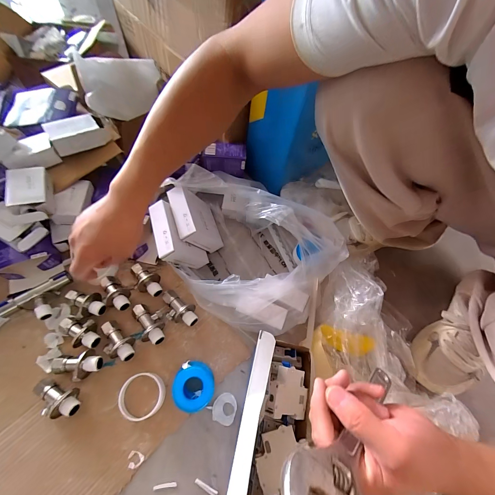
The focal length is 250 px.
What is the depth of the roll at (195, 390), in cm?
41.6
